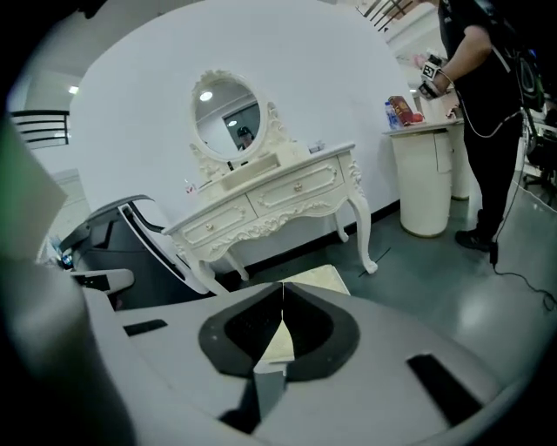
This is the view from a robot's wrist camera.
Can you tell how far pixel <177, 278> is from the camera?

approximately 0.633 metres

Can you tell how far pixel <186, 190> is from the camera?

approximately 0.741 metres

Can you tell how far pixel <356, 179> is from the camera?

approximately 0.511 metres

